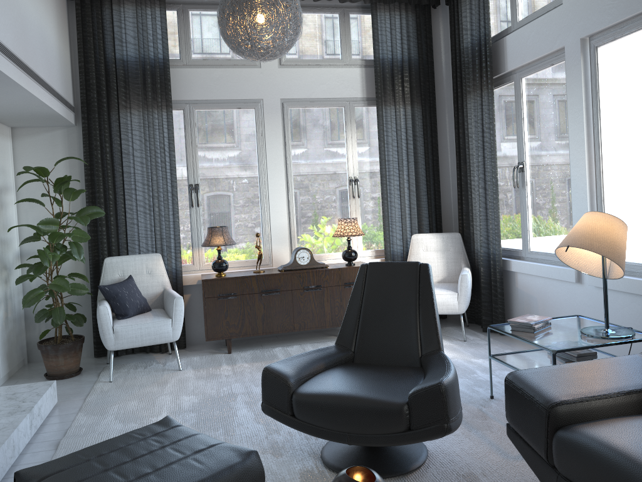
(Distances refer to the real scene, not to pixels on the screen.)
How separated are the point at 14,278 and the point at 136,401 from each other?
1668mm

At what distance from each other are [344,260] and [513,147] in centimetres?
164

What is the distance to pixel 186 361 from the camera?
13.8 ft

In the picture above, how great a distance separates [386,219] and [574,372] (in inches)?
115

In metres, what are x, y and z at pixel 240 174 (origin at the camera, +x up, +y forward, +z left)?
(0.39, 4.86, 0.70)

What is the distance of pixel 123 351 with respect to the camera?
178 inches

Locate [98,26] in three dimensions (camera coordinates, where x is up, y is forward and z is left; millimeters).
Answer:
(1531, 4433, 1779)

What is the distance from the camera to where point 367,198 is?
512 cm

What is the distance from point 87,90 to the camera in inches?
176

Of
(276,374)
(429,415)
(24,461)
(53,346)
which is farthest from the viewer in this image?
(53,346)

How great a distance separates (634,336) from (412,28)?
133 inches

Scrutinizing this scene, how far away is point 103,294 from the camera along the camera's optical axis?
13.2 feet

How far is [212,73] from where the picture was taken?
4.77 metres

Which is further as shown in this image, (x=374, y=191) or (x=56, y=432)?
(x=374, y=191)

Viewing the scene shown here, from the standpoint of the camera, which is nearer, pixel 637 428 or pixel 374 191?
pixel 637 428

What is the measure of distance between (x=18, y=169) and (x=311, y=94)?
2.50 meters

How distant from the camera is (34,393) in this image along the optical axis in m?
3.18

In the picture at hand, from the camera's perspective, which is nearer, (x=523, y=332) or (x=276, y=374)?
(x=276, y=374)

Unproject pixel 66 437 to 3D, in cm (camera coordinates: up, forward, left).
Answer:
(-113, 286, 131)

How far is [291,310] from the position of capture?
4450mm

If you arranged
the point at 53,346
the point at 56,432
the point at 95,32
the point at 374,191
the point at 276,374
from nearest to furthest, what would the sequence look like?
the point at 276,374 < the point at 56,432 < the point at 53,346 < the point at 95,32 < the point at 374,191

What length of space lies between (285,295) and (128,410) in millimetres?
1553

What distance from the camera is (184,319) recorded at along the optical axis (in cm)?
463
